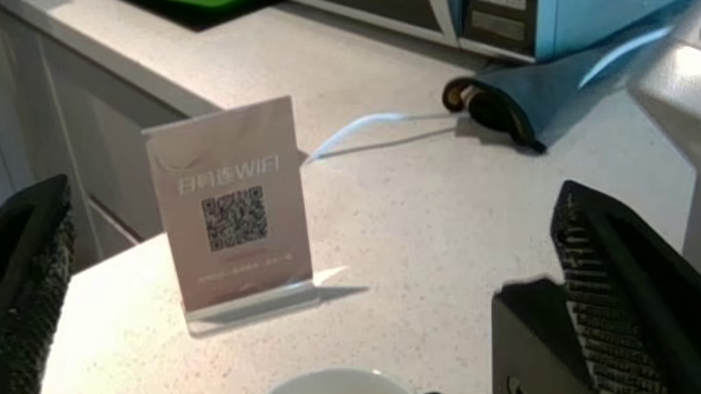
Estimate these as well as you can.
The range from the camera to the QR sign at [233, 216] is 0.568 meters.
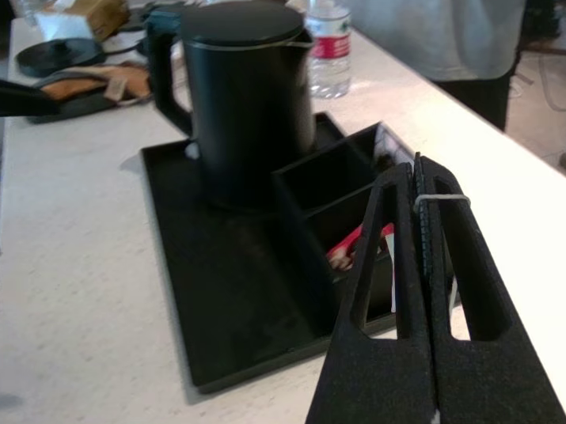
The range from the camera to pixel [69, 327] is 0.477 meters.
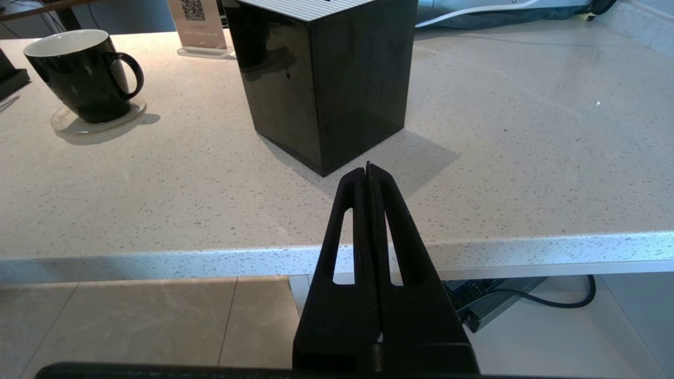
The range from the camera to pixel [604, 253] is 0.287 meters.
